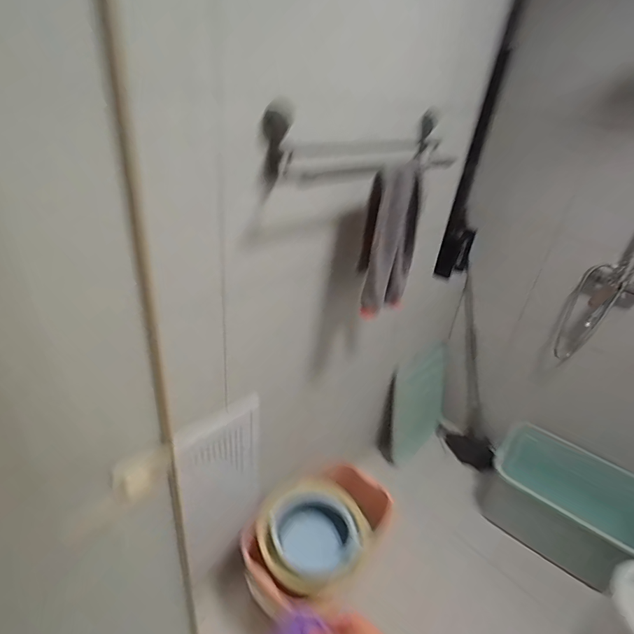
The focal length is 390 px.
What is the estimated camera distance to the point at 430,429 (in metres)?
2.012

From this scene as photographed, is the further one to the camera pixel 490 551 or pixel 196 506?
pixel 490 551

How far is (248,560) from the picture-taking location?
1192 millimetres

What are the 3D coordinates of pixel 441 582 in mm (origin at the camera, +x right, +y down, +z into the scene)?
(622, 1322, 1958)

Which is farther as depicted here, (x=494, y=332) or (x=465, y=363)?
(x=465, y=363)

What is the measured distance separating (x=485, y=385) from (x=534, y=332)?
0.391 m

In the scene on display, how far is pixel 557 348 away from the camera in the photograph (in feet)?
5.018

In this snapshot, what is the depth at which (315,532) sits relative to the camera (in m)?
1.364

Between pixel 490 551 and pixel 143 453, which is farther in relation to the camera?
pixel 490 551

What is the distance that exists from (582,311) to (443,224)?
602mm

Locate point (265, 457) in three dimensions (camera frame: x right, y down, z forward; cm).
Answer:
(-28.9, 78.9, 221.2)

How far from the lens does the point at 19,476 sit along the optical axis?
611 millimetres

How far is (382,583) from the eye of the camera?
6.562 ft

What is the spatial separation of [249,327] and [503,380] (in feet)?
3.919

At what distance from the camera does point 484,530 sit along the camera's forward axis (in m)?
1.895

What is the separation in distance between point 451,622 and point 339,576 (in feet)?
3.582

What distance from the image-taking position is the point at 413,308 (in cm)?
167.7

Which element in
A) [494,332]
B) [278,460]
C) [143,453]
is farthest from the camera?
[278,460]

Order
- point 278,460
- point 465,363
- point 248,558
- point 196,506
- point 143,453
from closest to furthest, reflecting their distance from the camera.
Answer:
point 143,453, point 248,558, point 196,506, point 465,363, point 278,460

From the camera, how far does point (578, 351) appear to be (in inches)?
58.34

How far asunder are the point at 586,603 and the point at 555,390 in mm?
960

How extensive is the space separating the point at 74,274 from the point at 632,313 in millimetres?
1623

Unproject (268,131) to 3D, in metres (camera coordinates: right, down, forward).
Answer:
(-0.093, -0.353, 0.750)
